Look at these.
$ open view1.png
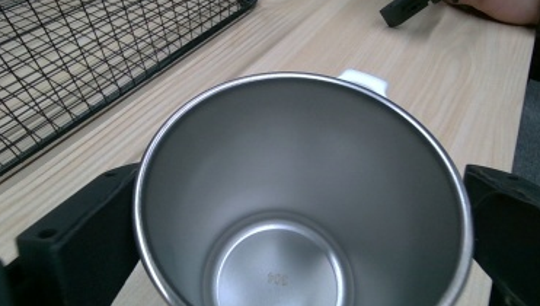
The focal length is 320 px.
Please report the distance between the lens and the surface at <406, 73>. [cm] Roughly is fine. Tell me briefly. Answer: 28 cm, roughly.
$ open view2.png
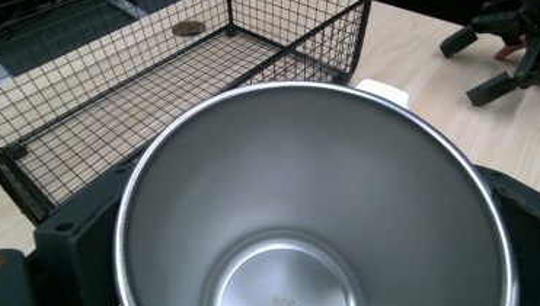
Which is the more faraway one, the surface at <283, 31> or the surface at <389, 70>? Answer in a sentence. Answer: The surface at <283, 31>, it's more distant.
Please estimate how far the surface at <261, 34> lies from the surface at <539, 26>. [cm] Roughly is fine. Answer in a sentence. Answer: It's about 32 cm.
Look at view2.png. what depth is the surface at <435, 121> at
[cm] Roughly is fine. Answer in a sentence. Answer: I'd say 33 cm.
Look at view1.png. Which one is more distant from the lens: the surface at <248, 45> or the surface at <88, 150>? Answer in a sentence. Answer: It's the surface at <248, 45>.
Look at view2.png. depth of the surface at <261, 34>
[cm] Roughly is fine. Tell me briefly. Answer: Roughly 46 cm from the viewpoint.
